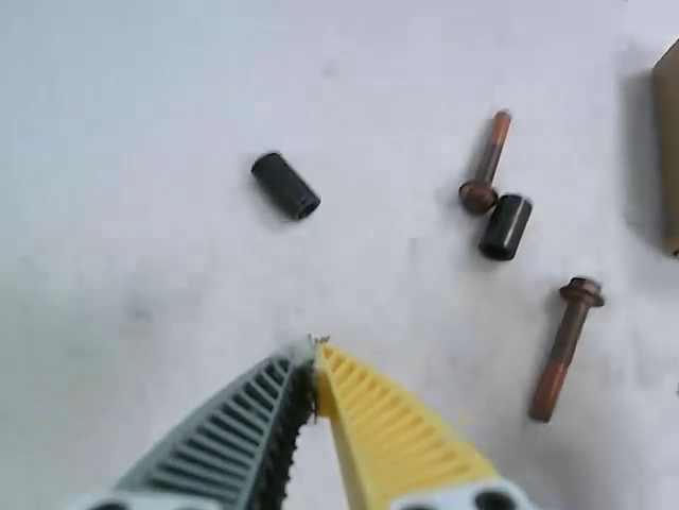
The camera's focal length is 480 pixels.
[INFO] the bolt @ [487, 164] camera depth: 258 mm
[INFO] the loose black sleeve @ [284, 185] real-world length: 36 mm
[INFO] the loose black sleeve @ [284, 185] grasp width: 18 mm
